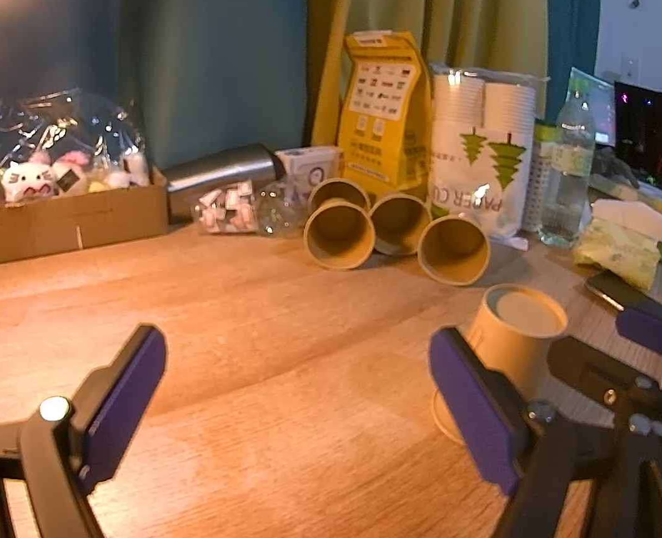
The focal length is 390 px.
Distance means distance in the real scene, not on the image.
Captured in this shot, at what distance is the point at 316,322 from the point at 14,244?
0.333m

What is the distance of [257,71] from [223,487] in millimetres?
503

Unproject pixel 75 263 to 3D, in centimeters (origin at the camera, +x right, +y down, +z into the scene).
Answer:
(-26.8, 0.0, 34.0)

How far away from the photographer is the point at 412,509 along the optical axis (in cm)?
16.6

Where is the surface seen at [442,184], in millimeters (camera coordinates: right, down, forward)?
(154, -111, 498)

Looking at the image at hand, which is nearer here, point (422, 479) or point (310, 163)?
point (422, 479)

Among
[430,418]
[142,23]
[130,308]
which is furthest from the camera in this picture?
[142,23]

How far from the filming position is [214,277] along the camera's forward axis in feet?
1.174

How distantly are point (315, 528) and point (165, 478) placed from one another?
80 millimetres

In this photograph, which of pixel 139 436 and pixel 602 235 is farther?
pixel 602 235

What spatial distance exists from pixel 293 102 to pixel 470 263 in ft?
1.181

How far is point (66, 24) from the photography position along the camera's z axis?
1.027 feet

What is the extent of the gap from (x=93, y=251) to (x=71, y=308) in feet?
0.393

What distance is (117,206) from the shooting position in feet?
1.231

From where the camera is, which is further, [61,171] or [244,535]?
[61,171]

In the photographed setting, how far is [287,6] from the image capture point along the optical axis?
0.466 m

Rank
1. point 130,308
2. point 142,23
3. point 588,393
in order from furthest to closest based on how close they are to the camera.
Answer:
point 142,23 → point 130,308 → point 588,393

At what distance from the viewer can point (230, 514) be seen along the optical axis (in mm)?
153

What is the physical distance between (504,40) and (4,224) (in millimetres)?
1003

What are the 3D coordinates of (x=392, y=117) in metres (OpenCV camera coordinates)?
(0.087, -0.206, 0.494)

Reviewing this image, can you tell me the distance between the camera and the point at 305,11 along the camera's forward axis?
49.7 centimetres

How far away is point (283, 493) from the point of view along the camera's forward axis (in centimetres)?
17.0

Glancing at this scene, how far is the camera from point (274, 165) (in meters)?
0.512
